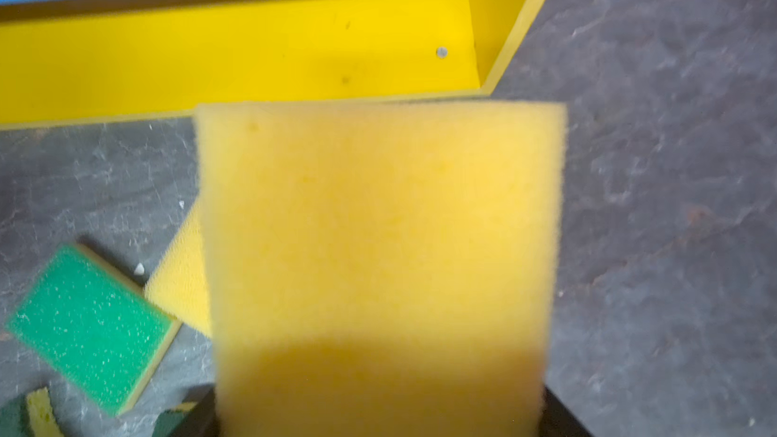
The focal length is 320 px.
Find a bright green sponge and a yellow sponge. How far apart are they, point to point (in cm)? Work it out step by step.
Bright green sponge: pixel (84, 319), depth ≈ 23.7 cm
Yellow sponge: pixel (176, 289), depth ≈ 23.4 cm
Gap in the image plane ≈ 7.4 cm
Depth gap = 23.7 - 23.4 = 0.3 cm
Total distance = √(gap in the image plane² + depth gap²) = √(7.4² + 0.3²) = 7.4 cm
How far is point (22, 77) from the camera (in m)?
0.30
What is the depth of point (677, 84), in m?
0.28
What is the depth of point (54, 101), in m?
0.29
